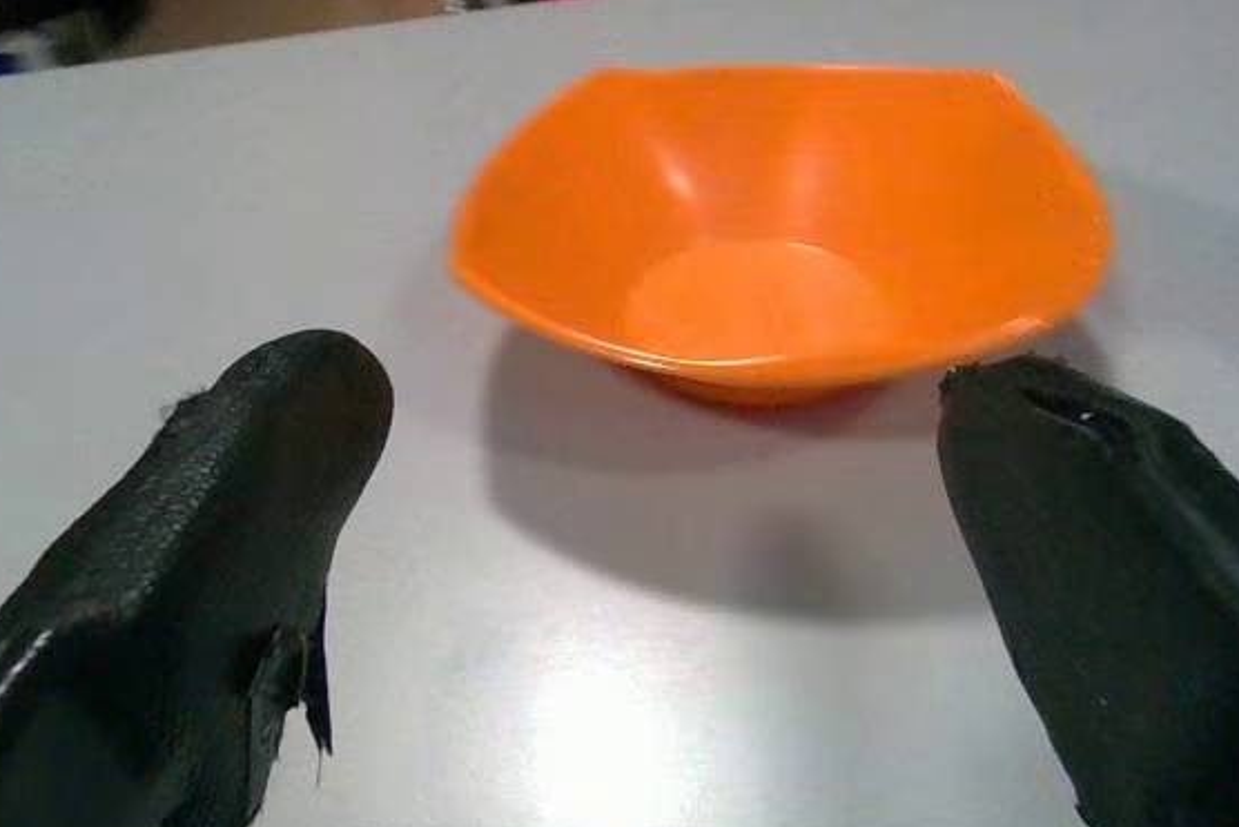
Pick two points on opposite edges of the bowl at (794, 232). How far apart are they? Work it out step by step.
True size ≈ 19.1 cm
Opposite edges: (451, 232), (1110, 232)
Apparent size = 1110 − 451 = 659 px
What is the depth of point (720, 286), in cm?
33.7
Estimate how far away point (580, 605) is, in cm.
25.0
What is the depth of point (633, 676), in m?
0.23
